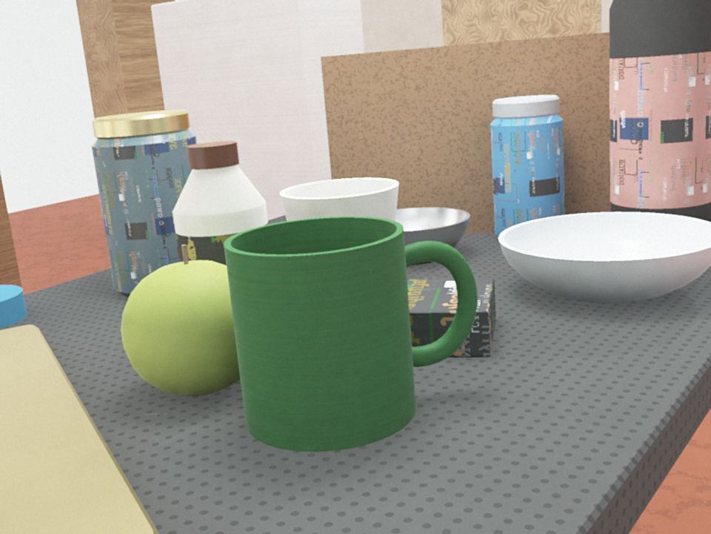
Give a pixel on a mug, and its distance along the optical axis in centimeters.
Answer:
(333,328), 35.4 centimeters

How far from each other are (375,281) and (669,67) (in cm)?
34.9

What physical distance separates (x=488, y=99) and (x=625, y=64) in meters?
0.155

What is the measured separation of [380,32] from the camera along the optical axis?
5665mm

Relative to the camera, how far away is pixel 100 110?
391.9cm

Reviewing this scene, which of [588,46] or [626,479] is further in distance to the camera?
[588,46]

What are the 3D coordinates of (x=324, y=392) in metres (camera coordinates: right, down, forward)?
(-0.013, 0.054, 0.360)

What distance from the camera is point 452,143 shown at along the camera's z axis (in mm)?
754

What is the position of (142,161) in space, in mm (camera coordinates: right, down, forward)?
(-156, -77, 609)

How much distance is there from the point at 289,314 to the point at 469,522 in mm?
113

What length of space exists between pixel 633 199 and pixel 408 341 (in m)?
0.316

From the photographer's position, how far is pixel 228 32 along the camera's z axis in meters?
2.163

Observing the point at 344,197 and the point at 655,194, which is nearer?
the point at 344,197

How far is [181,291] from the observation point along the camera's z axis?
0.412 m

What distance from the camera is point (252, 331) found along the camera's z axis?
36.6 centimetres

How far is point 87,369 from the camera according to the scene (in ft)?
1.628

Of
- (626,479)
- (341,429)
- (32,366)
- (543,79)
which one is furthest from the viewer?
(543,79)

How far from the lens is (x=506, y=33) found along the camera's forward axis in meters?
2.261
